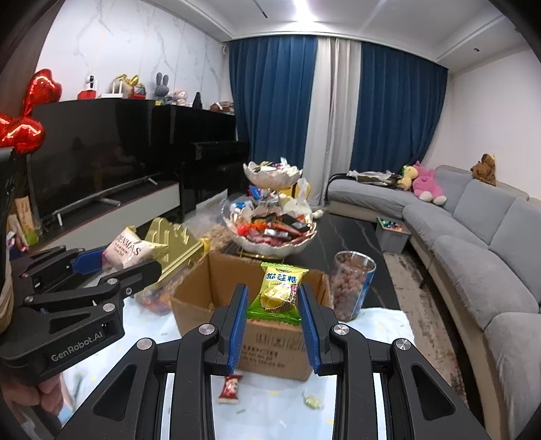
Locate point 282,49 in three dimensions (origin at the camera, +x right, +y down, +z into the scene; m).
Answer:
(0.141, -2.233, 2.105)

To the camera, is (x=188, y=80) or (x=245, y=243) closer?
(x=245, y=243)

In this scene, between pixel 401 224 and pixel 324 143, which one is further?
pixel 324 143

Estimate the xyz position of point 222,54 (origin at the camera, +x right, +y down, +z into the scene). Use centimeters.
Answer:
(-70.6, -245.3, 236.4)

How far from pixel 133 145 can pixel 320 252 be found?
5.361 feet

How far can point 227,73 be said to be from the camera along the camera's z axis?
2526 millimetres

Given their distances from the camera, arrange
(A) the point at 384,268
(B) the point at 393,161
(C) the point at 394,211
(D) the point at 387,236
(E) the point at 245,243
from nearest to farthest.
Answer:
(E) the point at 245,243 → (A) the point at 384,268 → (D) the point at 387,236 → (C) the point at 394,211 → (B) the point at 393,161

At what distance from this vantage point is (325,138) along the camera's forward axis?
240.5 cm

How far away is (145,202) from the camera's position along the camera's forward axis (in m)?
1.36

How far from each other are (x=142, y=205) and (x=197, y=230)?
1.00m

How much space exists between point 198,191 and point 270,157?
3.307 feet

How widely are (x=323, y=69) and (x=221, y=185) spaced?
1907 millimetres

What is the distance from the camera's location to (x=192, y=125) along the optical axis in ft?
6.25

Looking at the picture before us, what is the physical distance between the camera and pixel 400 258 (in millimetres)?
1488

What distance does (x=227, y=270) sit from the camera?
403 mm

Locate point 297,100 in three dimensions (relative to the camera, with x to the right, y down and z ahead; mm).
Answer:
(332, -1500, 2334)

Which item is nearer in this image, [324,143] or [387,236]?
[387,236]

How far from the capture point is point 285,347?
252mm

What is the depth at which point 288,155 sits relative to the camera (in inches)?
101.12

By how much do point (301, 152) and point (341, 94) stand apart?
948 mm

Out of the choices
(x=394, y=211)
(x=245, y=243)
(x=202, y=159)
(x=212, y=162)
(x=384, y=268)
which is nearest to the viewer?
(x=245, y=243)

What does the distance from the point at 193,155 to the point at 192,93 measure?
3.677 feet

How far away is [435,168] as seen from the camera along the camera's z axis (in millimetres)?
2170
